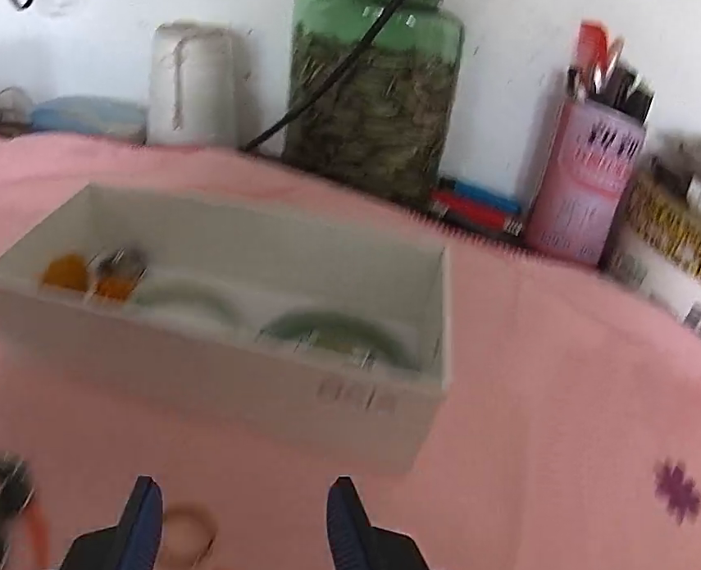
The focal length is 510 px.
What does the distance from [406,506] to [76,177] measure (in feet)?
1.00

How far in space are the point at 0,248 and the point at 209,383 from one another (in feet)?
0.64

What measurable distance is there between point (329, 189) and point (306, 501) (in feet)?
0.62

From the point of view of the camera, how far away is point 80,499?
0.14 meters

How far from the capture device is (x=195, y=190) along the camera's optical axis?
0.29 meters

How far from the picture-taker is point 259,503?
0.514 feet

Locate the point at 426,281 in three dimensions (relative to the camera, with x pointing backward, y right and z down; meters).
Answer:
(-0.240, 0.037, -0.002)

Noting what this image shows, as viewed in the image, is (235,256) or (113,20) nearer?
(235,256)

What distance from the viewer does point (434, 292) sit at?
0.23m

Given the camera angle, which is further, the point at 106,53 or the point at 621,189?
the point at 106,53

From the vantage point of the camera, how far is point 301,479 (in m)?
0.17

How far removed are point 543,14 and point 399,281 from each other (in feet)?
0.79

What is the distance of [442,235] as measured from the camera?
0.30 meters

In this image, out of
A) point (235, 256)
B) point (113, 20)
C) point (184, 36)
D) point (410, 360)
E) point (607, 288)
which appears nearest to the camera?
point (410, 360)

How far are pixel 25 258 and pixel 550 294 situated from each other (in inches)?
11.24

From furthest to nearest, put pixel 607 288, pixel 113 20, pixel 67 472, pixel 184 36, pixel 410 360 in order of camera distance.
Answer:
pixel 113 20 → pixel 184 36 → pixel 607 288 → pixel 410 360 → pixel 67 472

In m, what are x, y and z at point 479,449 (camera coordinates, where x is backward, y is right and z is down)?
(-0.193, 0.054, 0.064)

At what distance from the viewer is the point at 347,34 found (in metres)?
0.29

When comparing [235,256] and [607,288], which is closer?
[235,256]

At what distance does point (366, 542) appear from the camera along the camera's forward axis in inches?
3.37

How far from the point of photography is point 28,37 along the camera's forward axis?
42.0 centimetres

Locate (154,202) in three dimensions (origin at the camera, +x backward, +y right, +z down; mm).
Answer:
(-238, -96, -44)

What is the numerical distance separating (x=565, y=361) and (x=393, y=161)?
158 millimetres
